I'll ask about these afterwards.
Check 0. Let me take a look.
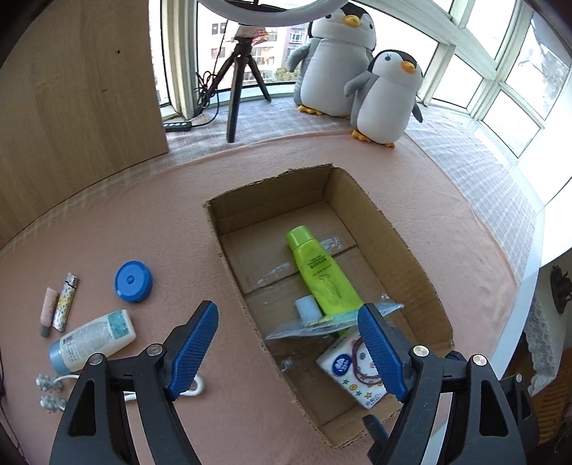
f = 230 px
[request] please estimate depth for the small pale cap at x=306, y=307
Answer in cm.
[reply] 22.1 centimeters.
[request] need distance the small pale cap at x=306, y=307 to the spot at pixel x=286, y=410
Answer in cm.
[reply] 11.3 centimeters.
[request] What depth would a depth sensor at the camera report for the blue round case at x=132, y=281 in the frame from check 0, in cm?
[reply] 20.9 centimeters.
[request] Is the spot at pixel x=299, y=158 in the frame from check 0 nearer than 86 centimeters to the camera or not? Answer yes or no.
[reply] Yes.
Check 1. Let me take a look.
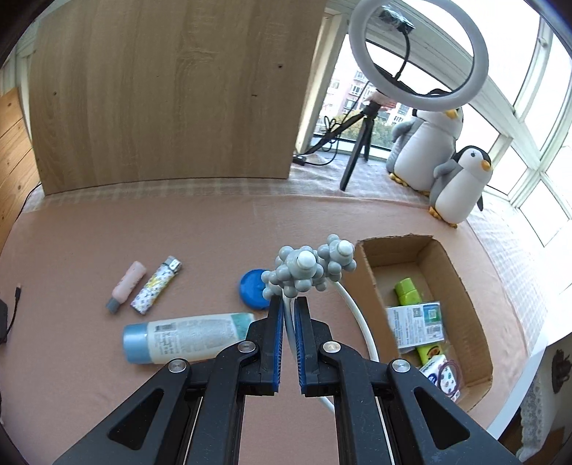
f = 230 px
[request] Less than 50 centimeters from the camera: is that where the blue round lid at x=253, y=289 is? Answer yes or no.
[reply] Yes.
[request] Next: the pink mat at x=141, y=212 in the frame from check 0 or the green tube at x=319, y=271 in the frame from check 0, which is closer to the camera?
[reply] The green tube.
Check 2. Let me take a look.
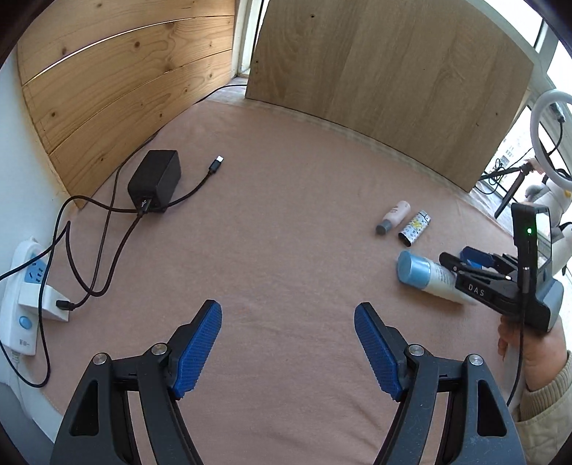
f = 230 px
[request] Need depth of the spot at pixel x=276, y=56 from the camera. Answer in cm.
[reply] 33.7 centimeters.
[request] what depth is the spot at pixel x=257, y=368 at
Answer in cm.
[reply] 15.9 centimeters.
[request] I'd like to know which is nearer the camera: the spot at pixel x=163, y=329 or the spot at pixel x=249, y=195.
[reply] The spot at pixel x=163, y=329.
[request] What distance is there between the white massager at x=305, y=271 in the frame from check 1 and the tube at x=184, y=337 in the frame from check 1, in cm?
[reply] 16.6 centimeters.
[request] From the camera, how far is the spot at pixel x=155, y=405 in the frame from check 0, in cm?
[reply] 4.2 centimeters.
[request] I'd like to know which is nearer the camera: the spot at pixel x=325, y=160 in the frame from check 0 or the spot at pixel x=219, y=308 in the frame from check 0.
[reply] The spot at pixel x=219, y=308 in the frame from check 0.
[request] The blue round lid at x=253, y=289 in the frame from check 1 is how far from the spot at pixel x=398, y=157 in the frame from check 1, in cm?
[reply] 49.7 centimeters.
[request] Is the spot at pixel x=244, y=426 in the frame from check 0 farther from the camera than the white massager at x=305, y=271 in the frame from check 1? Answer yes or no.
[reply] Yes.
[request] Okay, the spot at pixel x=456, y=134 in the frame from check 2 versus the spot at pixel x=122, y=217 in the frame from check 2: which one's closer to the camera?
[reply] The spot at pixel x=122, y=217 in the frame from check 2.
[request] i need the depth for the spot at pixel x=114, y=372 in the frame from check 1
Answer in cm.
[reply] 15.5 centimeters.
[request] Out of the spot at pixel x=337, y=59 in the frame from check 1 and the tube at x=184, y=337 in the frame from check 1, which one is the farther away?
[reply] The spot at pixel x=337, y=59 in the frame from check 1.
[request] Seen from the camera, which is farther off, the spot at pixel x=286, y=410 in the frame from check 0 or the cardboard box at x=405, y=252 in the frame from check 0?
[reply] The cardboard box at x=405, y=252 in the frame from check 0.
